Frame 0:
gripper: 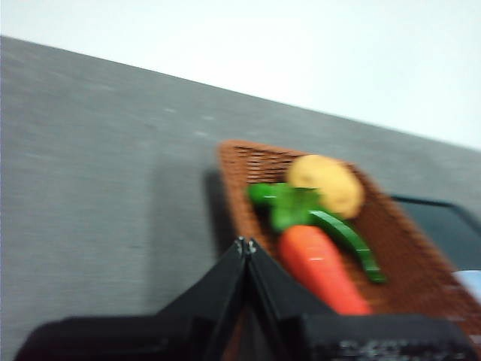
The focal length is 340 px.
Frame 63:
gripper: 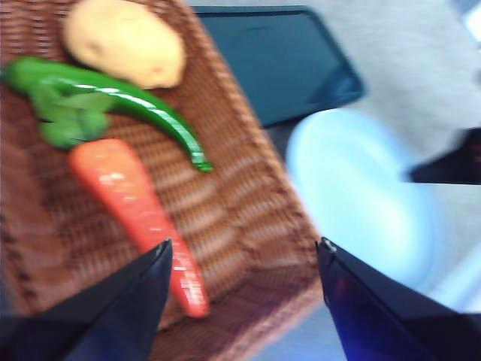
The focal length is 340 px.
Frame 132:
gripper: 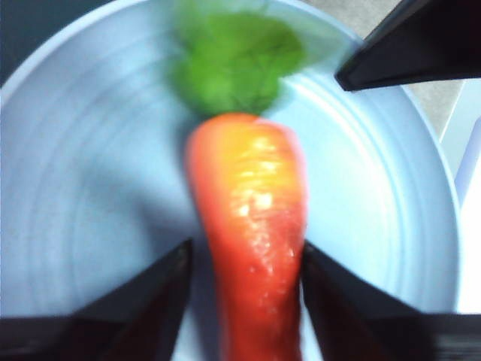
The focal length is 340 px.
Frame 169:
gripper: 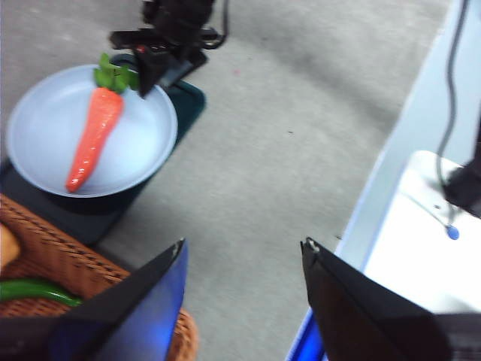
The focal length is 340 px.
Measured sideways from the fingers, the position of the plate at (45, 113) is twenty-seven centimetres left.
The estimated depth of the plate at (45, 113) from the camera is forty-six centimetres.
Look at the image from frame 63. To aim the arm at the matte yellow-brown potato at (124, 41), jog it nine centimetres left and eight centimetres up.
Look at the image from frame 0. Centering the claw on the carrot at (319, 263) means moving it six centimetres right and nine centimetres down.
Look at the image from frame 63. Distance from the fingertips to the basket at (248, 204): fifteen centimetres.
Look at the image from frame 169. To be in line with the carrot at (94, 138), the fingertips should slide nineteen centimetres left.
